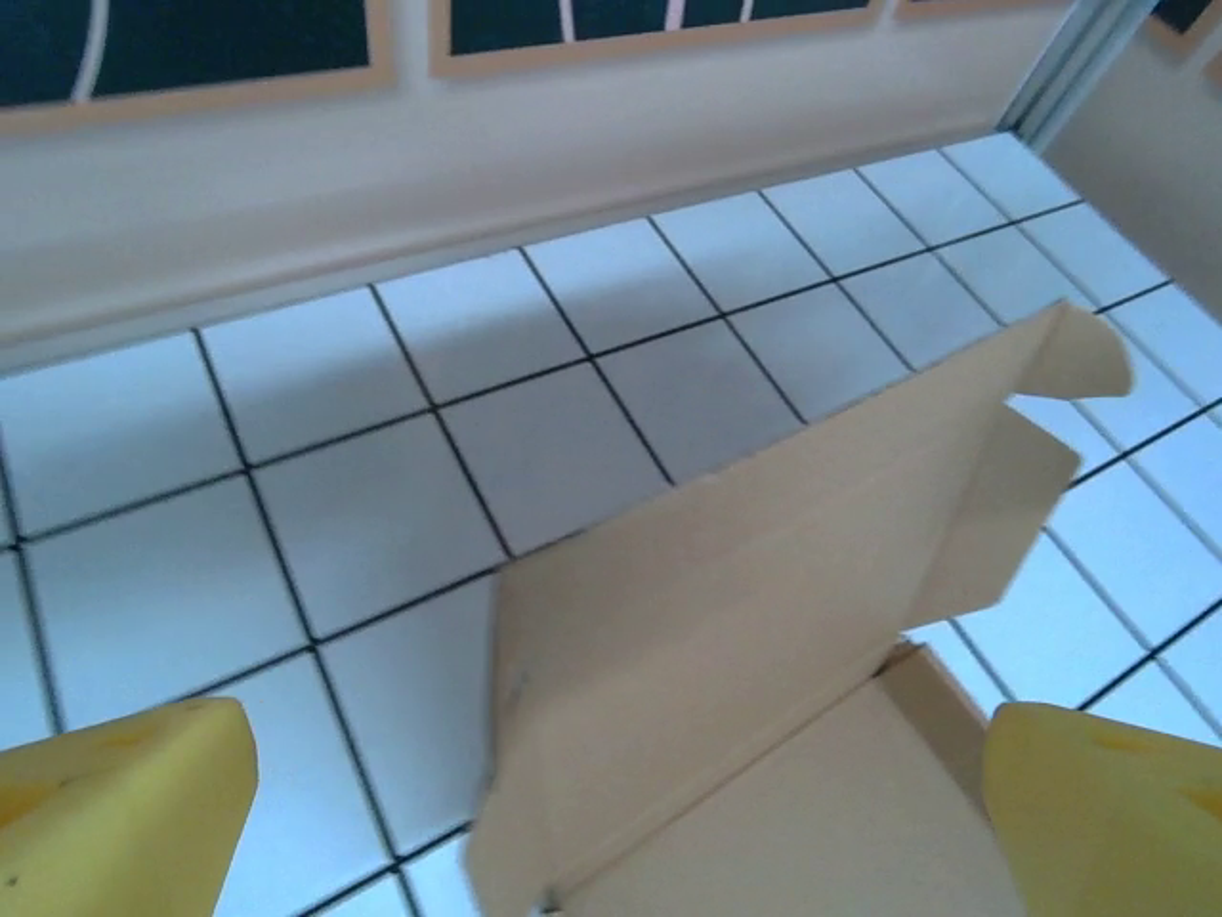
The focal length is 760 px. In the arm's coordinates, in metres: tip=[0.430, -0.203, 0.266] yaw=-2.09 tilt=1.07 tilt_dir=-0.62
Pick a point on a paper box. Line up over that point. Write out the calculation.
Paper box: pixel (711, 755)
Where the gripper would land: (511, 872)
Gap right in the image ≈ 0.081 m
Gap up in the image ≈ 0.049 m
Image right, in the arm's axes = (cos(yaw), sin(yaw)) = (cos(-2.09), sin(-2.09)) = (-0.496, -0.868)
Image up, in the arm's axes = (-sin(yaw), cos(yaw)) = (0.868, -0.496)
Move = gap right × image right + gap up × image up = 0.081 × (-0.496, -0.868) + 0.049 × (0.868, -0.496) = (0.002, -0.095) m
Target = tip + move = (0.430, -0.203) + (0.002, -0.095) = (0.432, -0.298) m
Distance to move = √(0.002² + (-0.095)²) = 0.095 m
Already lined up (within 0.02 m)? 0.095 ≥ 0.02, so no
